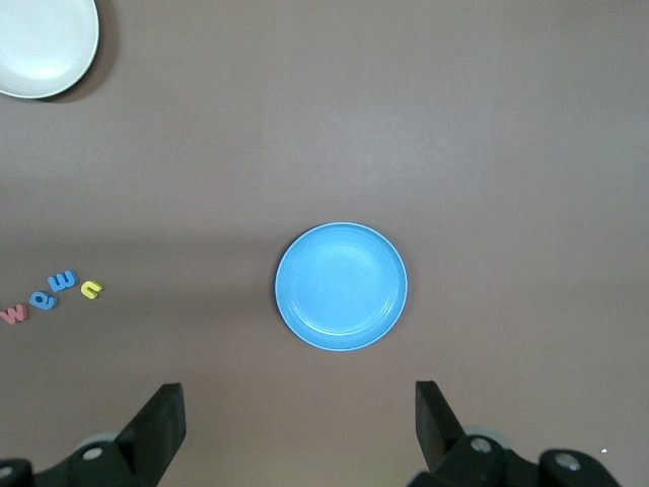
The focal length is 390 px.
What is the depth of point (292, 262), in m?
0.586
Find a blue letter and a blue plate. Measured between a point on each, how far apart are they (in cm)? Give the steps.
Blue letter: pixel (62, 281), depth ≈ 58.2 cm
Blue plate: pixel (341, 283), depth ≈ 60.2 cm
Gap across the image ≈ 41.8 cm
Depth gap = 60.2 - 58.2 = 2.0 cm
Distance = √(gap across the image² + depth gap²) = √(41.8² + 2.0²) = 41.8 cm
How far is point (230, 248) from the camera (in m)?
0.593
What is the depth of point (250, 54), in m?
0.554
